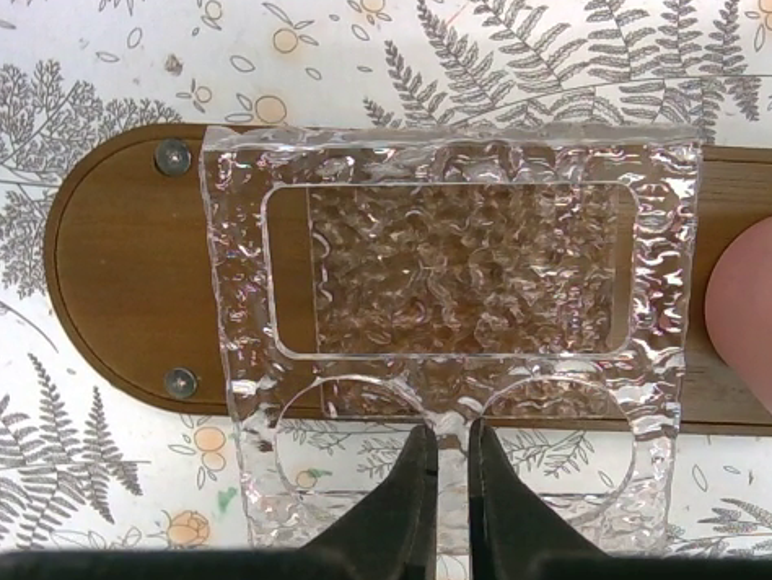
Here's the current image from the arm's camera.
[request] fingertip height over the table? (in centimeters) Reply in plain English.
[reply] The tips are 10.7 cm up.
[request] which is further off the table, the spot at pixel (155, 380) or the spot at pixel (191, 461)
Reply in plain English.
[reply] The spot at pixel (155, 380) is higher.
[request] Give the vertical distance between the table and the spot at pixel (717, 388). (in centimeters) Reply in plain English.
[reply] Its height is 2.3 cm.
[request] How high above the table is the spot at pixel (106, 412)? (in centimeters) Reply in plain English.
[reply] Its height is 0.0 cm.
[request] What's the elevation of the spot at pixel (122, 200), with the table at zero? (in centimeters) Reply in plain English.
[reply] Its height is 2.7 cm.
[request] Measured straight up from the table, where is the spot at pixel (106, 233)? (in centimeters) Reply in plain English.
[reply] Its height is 2.7 cm.
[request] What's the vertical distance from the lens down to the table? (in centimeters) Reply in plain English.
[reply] The camera is at 24.7 cm.
